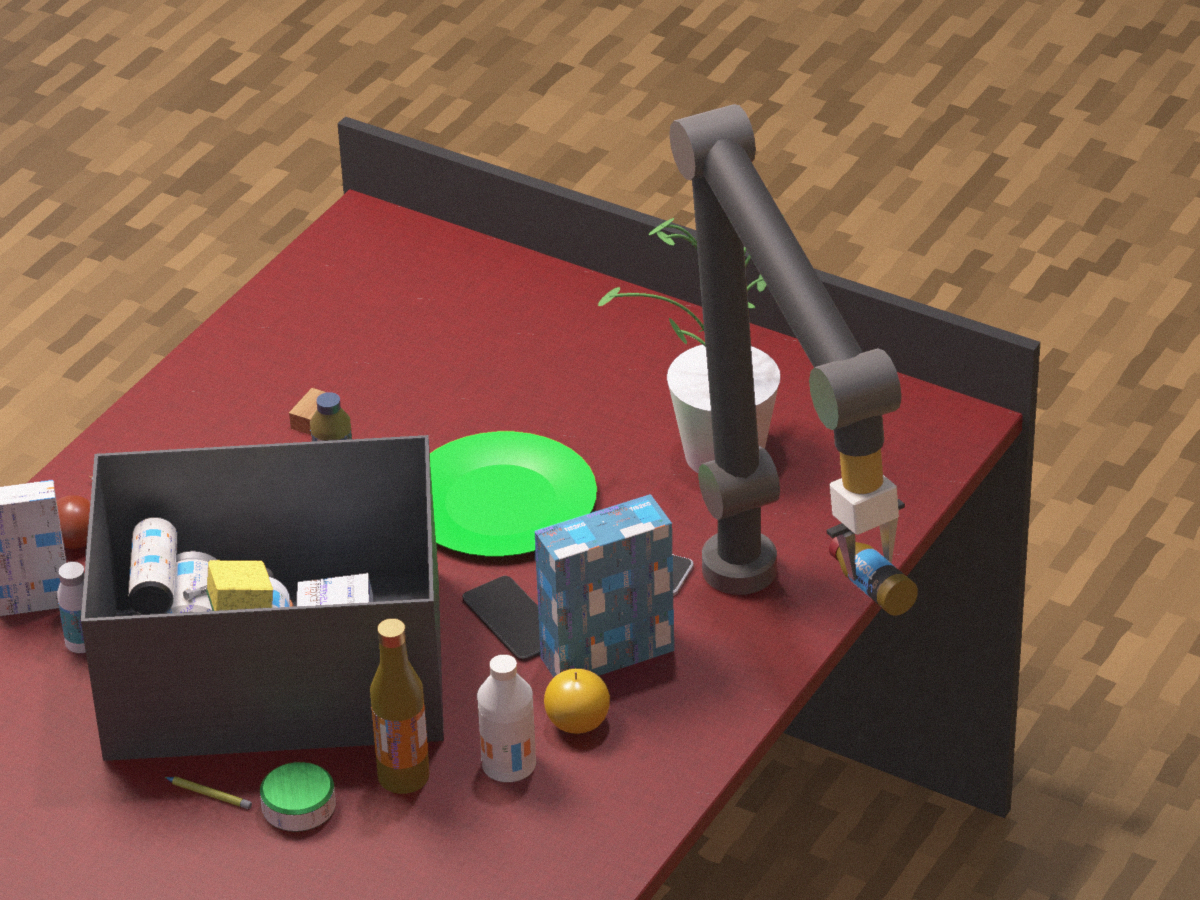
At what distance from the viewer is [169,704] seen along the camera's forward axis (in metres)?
4.183

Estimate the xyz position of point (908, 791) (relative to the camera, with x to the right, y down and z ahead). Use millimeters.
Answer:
(444, 491, 5196)

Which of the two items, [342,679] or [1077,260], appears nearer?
[342,679]

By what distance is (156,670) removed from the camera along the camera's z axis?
13.611ft

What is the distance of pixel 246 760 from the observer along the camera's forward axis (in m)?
4.228

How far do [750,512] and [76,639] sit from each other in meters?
0.829

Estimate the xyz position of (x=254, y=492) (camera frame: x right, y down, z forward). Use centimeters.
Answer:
(-41.8, 5.1, 437.3)

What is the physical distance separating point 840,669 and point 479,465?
780mm

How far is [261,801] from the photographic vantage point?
4.140m

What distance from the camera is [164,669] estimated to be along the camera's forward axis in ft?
13.610

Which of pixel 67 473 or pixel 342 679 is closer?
pixel 342 679

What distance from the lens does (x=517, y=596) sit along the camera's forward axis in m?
4.426

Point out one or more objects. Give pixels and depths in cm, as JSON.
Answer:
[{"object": "bottle", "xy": [506, 723], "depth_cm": 412.9}]

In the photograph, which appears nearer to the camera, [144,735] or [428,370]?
[144,735]

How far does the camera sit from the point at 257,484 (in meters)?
4.365

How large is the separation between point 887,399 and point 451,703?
2.377 ft

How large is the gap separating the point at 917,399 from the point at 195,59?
7.957 feet

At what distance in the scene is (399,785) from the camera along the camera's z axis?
13.682 feet
